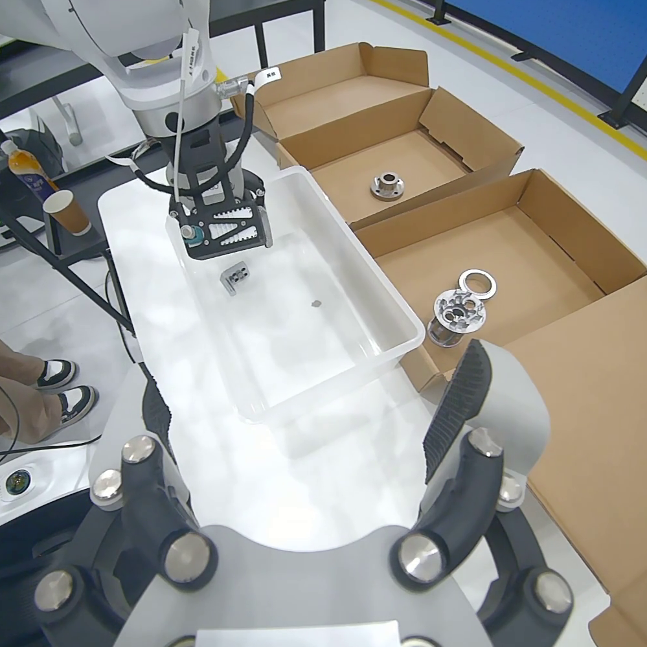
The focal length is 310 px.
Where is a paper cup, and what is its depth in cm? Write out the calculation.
Position in the image: (67, 212)
Opposite edges: (51, 195), (87, 231)
Apparent span = √((87 - 51)² + (231 - 195)²) = 51 px
Real span ≈ 14.6 cm
Depth = focal length · real span / apparent span = 310 · 14.6 / 51 = 88.7 cm
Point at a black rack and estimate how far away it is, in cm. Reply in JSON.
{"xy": [11, 81], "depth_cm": 52.9}
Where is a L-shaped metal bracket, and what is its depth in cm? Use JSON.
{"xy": [236, 276], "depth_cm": 44.6}
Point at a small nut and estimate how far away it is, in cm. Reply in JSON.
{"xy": [315, 303], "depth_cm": 42.5}
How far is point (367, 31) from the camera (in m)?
2.216
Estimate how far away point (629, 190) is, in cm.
131.7
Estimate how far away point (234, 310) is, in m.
0.428
